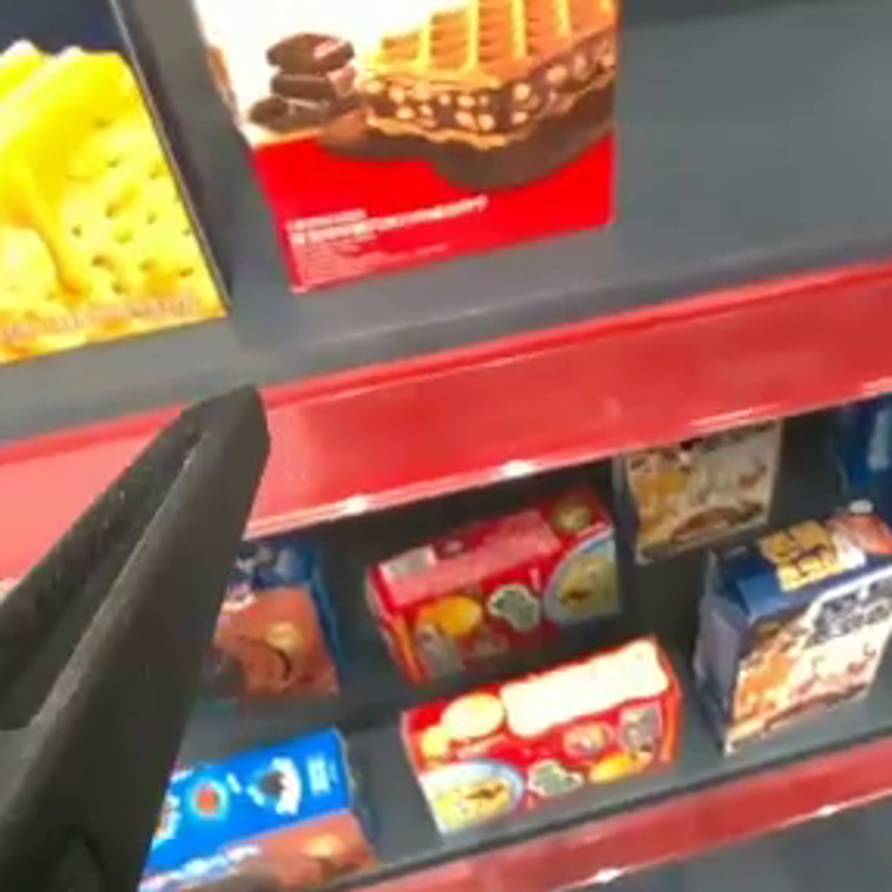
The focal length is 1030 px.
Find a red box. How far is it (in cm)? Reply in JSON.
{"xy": [470, 598], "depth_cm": 60.1}
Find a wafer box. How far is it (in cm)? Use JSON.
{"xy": [414, 32], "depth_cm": 24.2}
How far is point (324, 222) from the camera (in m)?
0.272
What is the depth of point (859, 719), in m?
0.624
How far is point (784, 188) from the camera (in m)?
0.319
